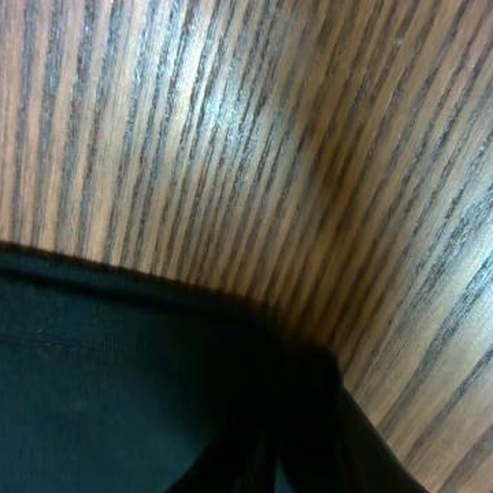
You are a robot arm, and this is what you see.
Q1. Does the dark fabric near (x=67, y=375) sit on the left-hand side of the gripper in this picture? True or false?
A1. true

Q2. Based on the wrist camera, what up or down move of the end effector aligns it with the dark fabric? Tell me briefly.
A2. Shift 6 millimeters up to line up.

